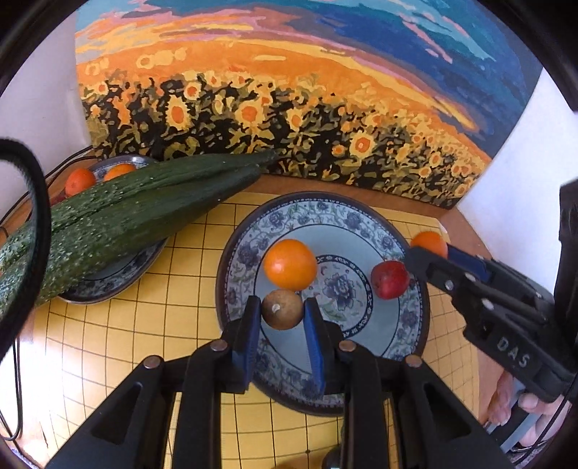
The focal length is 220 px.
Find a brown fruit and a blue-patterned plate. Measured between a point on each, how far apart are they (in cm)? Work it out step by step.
Brown fruit: pixel (281, 308), depth: about 11.2 cm
Blue-patterned plate: pixel (348, 236), depth: about 18.9 cm
Gap across the image: about 7.2 cm
Depth gap = 18.9 - 11.2 = 7.7 cm
Straight-line distance = sqrt(gap across the image^2 + depth gap^2) = sqrt(7.2^2 + 7.7^2) = 10.5 cm
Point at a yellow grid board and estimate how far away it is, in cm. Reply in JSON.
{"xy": [177, 295], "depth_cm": 14.1}
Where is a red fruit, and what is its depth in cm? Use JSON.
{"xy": [390, 277], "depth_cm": 14.9}
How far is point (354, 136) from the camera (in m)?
0.18
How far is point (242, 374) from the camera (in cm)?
6.9
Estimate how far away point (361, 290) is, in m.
0.17
